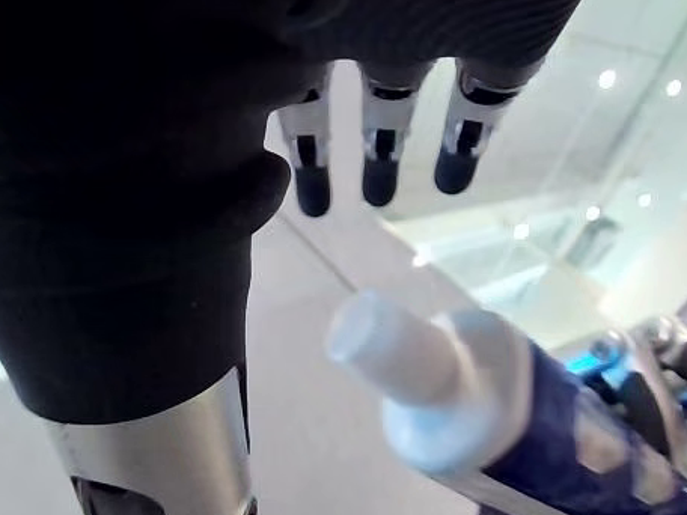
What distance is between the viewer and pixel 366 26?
0.066m

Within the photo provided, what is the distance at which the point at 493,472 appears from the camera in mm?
87

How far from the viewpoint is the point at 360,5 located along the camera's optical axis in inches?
2.41

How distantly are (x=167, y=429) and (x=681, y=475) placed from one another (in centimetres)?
11.8

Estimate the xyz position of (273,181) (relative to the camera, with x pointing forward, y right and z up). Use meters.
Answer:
(0.061, -0.009, 0.010)

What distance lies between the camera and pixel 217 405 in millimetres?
69

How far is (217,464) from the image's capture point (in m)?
0.075

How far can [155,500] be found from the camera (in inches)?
2.82

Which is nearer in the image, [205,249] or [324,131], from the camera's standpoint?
[205,249]

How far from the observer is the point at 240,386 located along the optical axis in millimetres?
75

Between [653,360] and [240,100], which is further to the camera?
[653,360]

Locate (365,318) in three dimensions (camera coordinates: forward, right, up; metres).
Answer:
(0.085, 0.004, -0.011)

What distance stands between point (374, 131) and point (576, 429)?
101mm

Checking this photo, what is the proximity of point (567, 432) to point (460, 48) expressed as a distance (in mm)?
76

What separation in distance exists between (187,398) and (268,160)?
0.035 m

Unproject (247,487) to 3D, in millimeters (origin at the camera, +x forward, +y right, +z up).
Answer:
(86, -18, -43)

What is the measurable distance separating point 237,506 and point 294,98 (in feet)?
0.235

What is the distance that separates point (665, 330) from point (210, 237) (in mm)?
141

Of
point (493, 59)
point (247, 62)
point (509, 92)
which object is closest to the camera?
point (247, 62)

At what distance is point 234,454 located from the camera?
3.07 inches

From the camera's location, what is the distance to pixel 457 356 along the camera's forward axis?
3.52 inches

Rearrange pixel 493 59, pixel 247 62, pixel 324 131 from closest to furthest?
1. pixel 247 62
2. pixel 493 59
3. pixel 324 131
